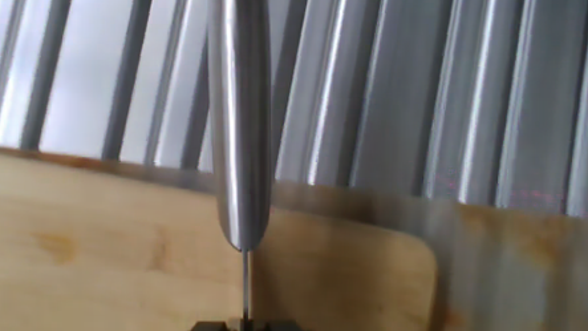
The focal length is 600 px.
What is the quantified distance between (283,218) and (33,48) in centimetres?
15.4

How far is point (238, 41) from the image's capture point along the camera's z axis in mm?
153

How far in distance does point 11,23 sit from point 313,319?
0.212 meters

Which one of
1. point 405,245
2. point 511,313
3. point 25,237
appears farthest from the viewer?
point 511,313

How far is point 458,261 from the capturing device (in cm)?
31.4

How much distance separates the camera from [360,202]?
12.25 inches

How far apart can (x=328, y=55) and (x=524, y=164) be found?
0.118 meters

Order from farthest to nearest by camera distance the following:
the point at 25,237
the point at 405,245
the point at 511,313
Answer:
the point at 511,313 > the point at 405,245 > the point at 25,237

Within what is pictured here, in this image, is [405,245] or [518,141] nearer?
[405,245]

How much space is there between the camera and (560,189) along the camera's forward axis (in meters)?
0.324

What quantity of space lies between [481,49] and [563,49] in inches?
1.76

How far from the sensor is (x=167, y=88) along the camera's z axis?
1.003 ft

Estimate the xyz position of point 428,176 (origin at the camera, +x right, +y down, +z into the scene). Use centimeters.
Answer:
(7.0, 0.6, 31.7)

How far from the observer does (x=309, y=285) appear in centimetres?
28.7

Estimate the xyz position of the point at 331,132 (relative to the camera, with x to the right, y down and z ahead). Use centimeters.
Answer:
(1.9, -1.7, 31.3)

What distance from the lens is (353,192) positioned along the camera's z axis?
31.1 cm

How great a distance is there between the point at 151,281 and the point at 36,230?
0.059 meters

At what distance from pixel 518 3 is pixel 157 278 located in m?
0.236

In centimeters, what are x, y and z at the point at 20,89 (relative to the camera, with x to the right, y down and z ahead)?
(-13.8, -3.8, 29.7)

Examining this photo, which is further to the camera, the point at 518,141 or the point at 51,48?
the point at 518,141

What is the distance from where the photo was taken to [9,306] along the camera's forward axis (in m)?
0.270

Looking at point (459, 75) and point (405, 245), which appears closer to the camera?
point (405, 245)

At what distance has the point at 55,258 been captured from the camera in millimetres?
274
